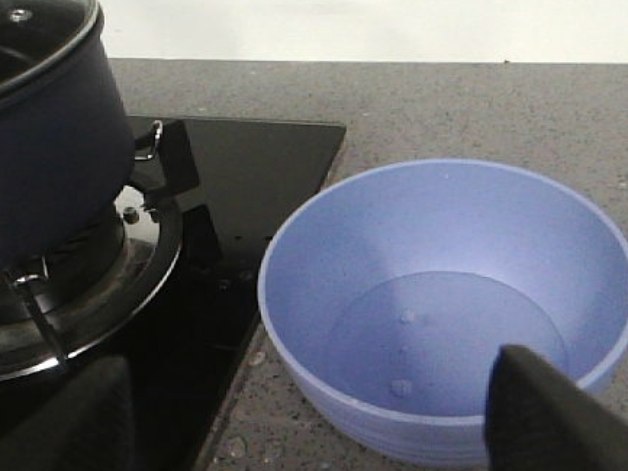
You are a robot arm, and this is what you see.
lateral correction for the blue bowl at x=454, y=297 - right
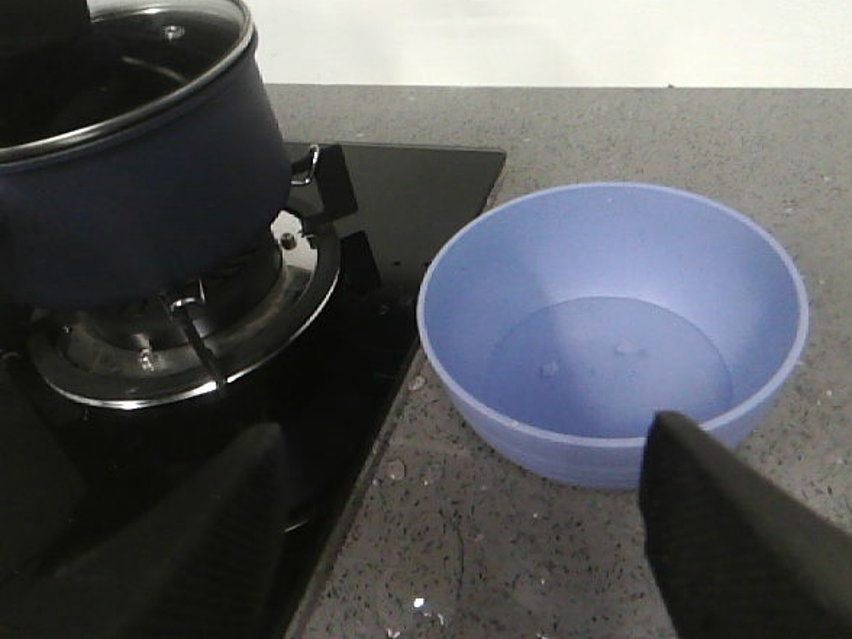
lateral correction for the light blue bowl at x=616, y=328 - right
